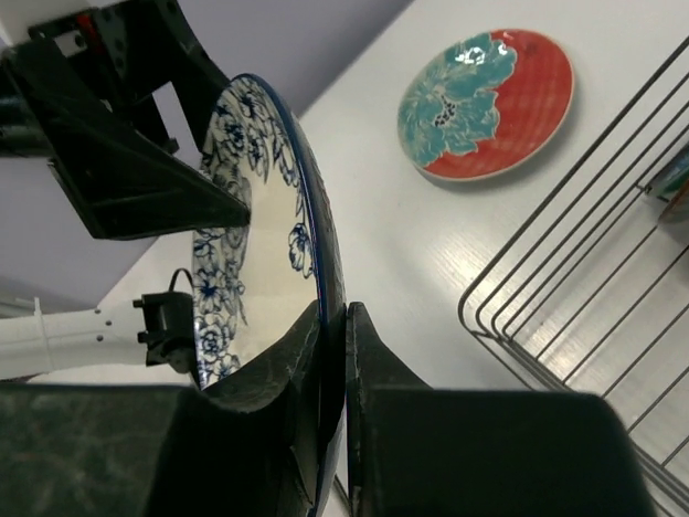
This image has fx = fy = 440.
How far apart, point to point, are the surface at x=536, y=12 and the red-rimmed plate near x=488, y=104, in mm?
146 millimeters
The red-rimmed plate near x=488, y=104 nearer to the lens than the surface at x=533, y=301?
nope
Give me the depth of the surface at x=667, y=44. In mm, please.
450 millimeters
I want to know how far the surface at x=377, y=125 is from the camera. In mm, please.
627 millimeters
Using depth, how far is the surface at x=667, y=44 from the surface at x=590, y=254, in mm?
248 millimeters
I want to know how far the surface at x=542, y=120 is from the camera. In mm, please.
477 millimeters
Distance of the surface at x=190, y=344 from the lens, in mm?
516 millimeters
